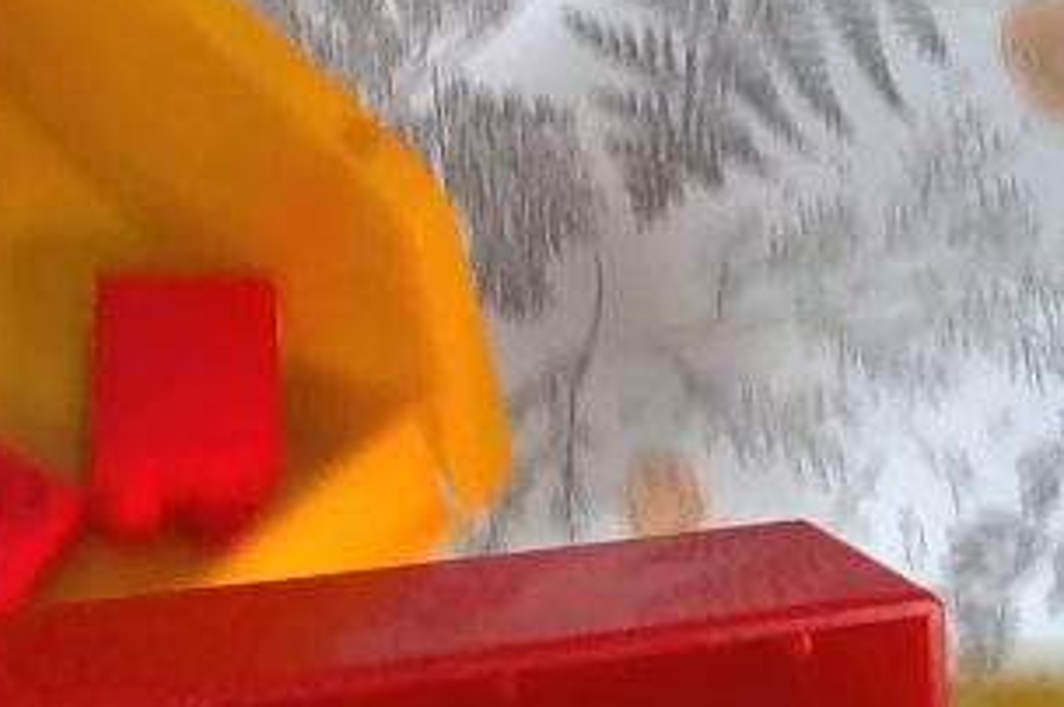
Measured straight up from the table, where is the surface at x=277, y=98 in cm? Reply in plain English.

Its height is 7.7cm.

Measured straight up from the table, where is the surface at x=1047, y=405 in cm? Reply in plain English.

Its height is 0.0cm.

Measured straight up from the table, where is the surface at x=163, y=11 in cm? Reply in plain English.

Its height is 7.4cm.

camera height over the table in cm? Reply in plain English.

It's 25.7cm up.

